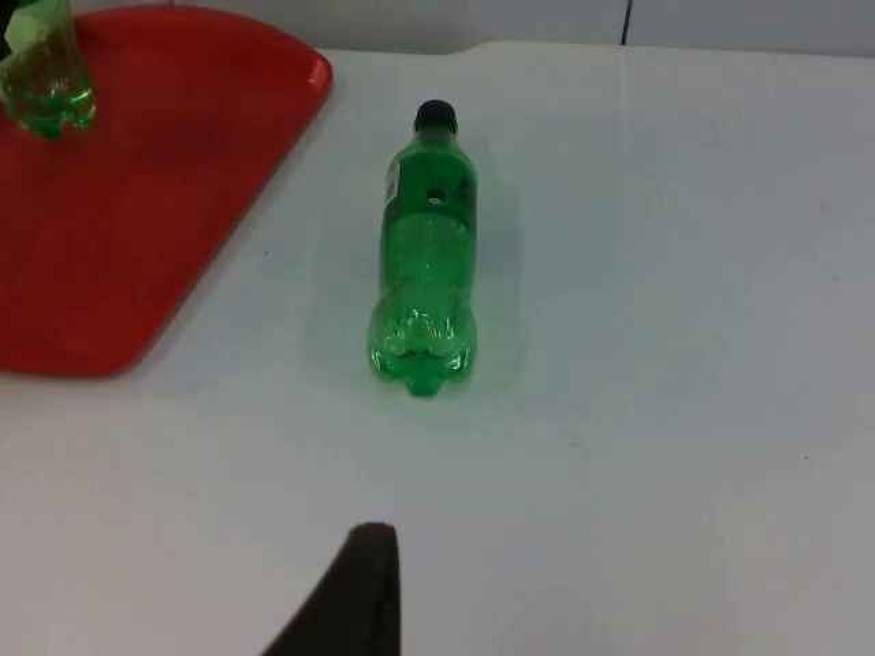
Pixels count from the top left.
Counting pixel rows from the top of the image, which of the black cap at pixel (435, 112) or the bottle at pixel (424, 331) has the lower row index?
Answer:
the black cap
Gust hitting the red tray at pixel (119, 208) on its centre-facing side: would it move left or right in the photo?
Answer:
left
